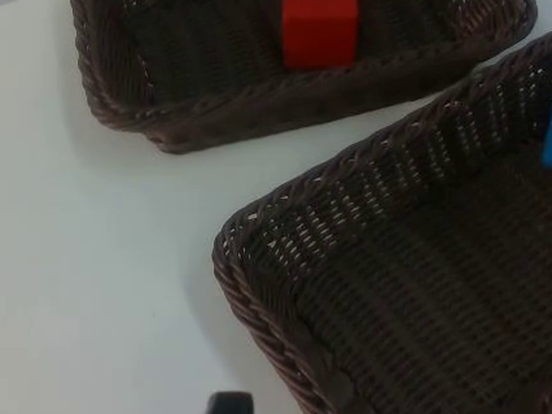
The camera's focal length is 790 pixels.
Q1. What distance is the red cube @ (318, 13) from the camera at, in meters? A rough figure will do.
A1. 0.53m

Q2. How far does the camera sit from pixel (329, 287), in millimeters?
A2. 480mm

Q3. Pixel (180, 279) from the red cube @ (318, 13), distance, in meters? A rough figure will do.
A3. 0.20m

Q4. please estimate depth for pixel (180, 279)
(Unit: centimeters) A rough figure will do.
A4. 50cm

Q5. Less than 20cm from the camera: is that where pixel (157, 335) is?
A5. no

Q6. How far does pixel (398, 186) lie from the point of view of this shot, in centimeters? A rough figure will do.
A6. 50cm

